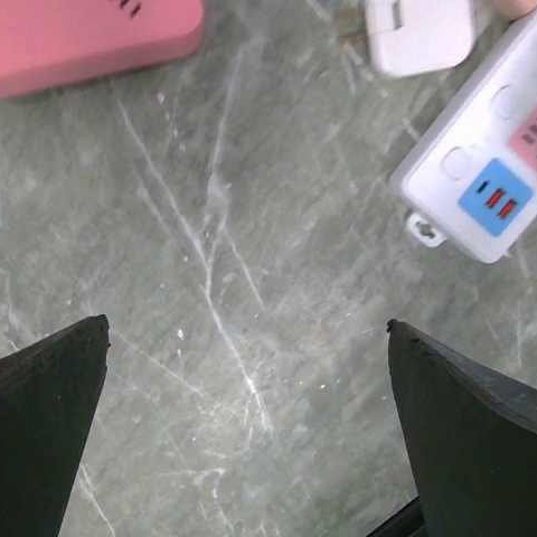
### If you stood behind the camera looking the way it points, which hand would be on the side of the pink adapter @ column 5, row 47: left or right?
left

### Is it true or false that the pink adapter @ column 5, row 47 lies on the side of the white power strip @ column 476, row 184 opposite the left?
false

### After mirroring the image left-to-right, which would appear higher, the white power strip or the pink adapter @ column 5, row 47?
the pink adapter

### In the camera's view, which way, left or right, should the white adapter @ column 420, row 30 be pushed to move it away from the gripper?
right

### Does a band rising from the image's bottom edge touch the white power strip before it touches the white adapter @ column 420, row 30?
yes

